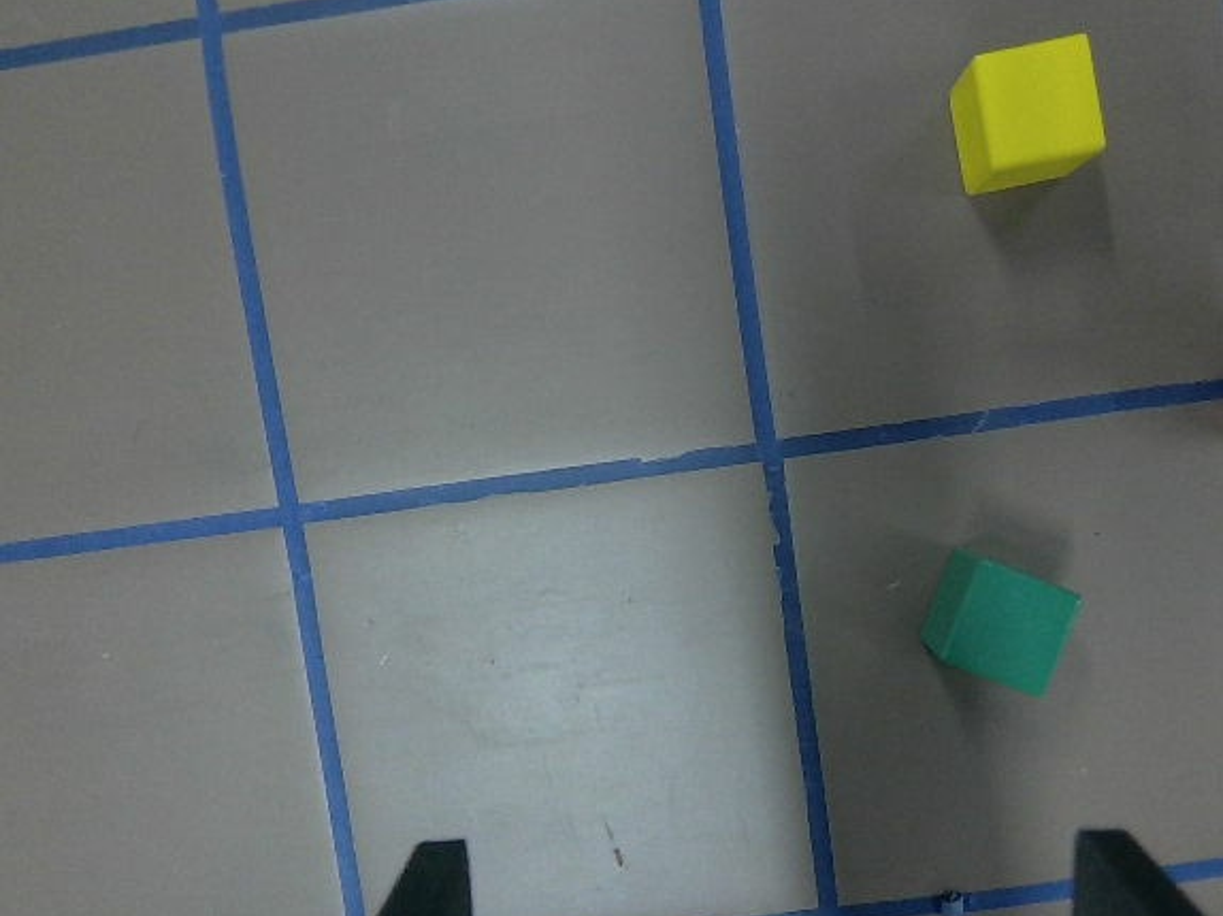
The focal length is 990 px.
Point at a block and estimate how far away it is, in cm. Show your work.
Location: (1025, 103)
Edges: (954, 129), (1098, 99)
Apparent span = √((1098 - 954)² + (129 - 99)²) = 147 px
Real span ≈ 6.1 cm
Depth = focal length · real span / apparent span = 990 · 6.1 / 147 = 41.1 cm
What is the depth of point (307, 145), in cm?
47.5
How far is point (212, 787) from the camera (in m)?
0.502
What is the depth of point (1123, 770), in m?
0.491
